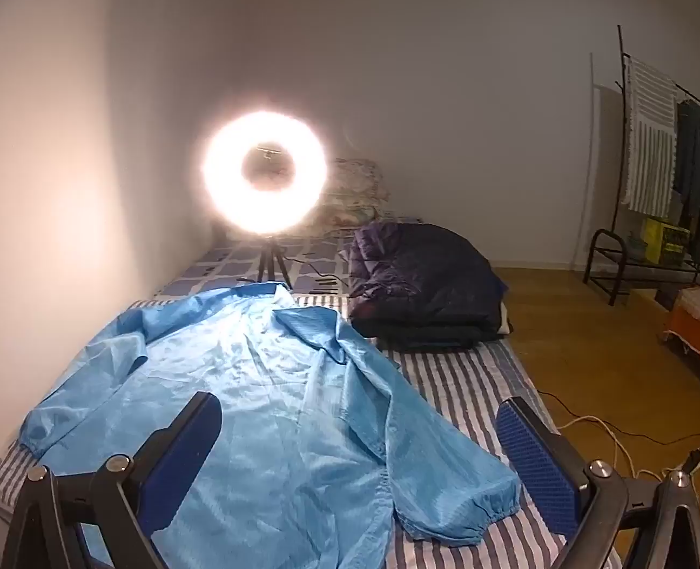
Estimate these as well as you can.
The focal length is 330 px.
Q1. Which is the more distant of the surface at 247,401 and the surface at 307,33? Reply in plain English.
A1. The surface at 307,33 lies farther out.

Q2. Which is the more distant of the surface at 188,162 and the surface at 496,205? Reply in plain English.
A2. The surface at 496,205 lies farther out.

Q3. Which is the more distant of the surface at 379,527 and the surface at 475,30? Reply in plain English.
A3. The surface at 475,30 lies farther out.

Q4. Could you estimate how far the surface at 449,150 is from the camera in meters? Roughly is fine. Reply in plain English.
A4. Roughly 1.9m.

